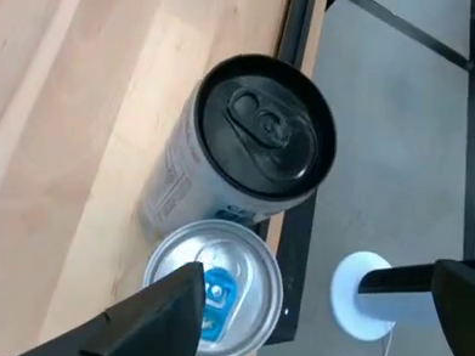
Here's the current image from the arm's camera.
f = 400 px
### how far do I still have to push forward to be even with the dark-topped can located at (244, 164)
3.4 centimetres

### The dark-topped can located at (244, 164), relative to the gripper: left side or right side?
left

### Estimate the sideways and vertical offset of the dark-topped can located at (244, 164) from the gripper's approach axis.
2.1 centimetres left / 2.6 centimetres up

